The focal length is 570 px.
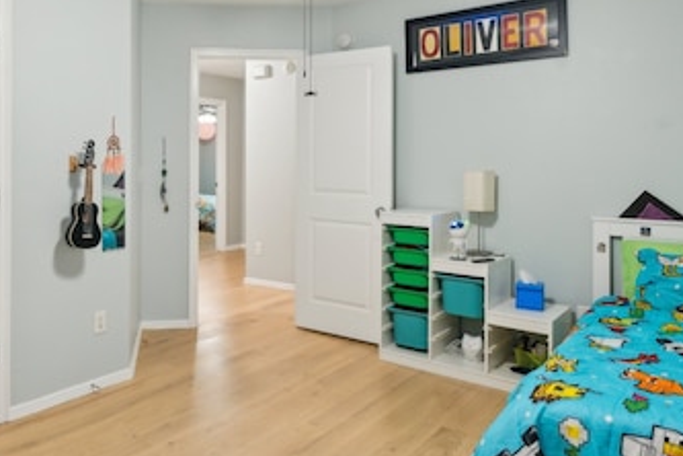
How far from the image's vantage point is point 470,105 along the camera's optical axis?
4.04 meters

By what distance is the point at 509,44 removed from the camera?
3.84 meters

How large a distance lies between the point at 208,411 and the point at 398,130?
2.39 metres

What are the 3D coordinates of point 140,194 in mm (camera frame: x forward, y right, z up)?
(4160, -1534, 257)

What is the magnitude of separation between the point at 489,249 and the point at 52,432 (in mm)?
2859

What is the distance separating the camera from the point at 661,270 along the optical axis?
3280 millimetres

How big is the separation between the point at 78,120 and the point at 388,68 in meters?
2.18

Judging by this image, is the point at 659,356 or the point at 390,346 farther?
the point at 390,346

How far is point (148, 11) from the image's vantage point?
160 inches

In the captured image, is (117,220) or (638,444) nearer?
(638,444)

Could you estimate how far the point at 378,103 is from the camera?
4139 mm

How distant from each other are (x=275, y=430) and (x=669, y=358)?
5.47ft

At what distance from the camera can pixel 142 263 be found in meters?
4.31

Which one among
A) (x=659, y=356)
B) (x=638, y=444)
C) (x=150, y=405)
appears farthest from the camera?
(x=150, y=405)

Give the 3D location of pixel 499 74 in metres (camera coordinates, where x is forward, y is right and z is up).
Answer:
(3.93, 1.00, 1.02)

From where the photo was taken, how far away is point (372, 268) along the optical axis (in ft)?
13.9

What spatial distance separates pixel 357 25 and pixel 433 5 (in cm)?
60

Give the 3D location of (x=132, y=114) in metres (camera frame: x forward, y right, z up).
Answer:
(3.33, -1.30, 0.70)

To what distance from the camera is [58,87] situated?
276 cm

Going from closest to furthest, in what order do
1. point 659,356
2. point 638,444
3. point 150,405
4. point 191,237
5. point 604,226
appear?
point 638,444 < point 659,356 < point 150,405 < point 604,226 < point 191,237

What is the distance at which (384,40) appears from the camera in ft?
14.0

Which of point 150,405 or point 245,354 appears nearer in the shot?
point 150,405

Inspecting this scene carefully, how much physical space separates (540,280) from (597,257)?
1.24 feet
